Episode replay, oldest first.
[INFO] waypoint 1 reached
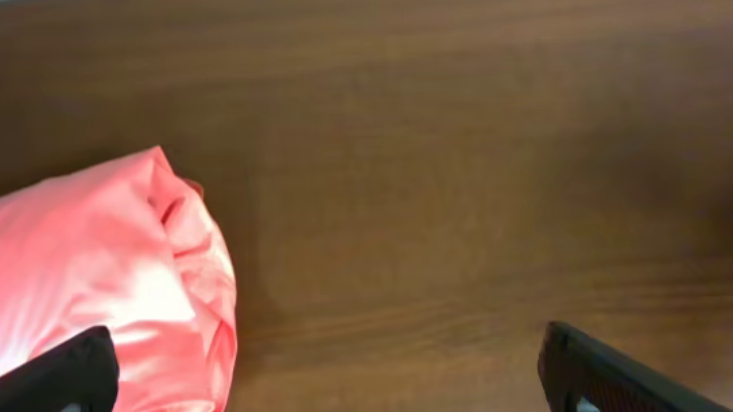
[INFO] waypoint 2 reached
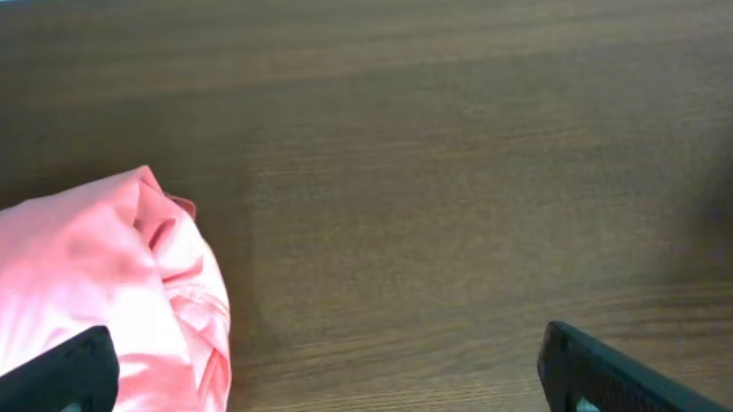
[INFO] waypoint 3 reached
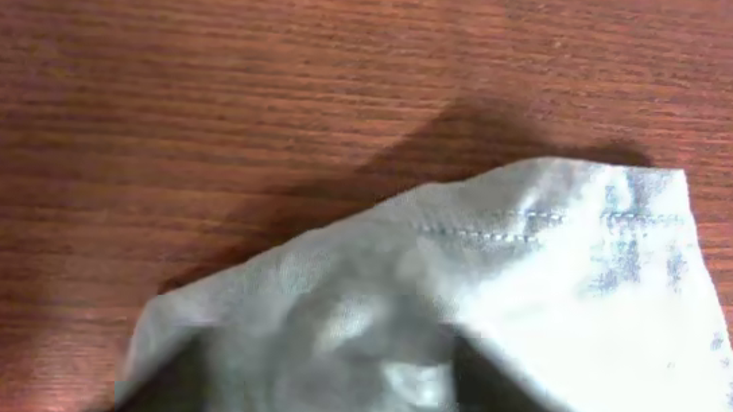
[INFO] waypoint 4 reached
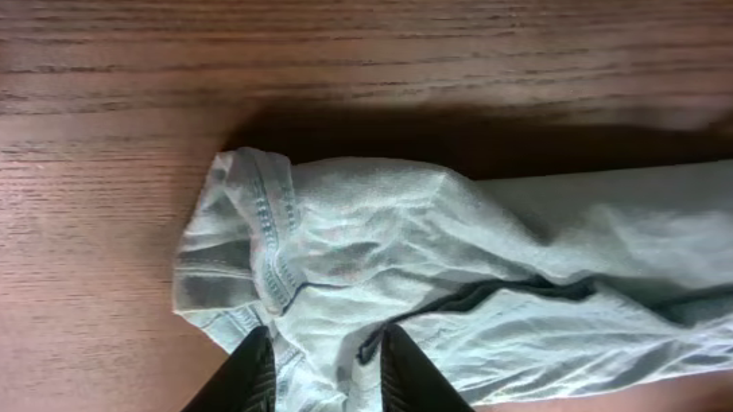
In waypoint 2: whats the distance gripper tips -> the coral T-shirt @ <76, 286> 8.3 in
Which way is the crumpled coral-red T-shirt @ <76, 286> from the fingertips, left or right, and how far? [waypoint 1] Left by 6.1 in
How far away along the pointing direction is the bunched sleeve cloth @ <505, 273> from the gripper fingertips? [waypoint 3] 0.8 in
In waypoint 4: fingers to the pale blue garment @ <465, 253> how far 2.9 in
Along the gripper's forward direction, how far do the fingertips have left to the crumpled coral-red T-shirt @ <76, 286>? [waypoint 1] 5.6 in
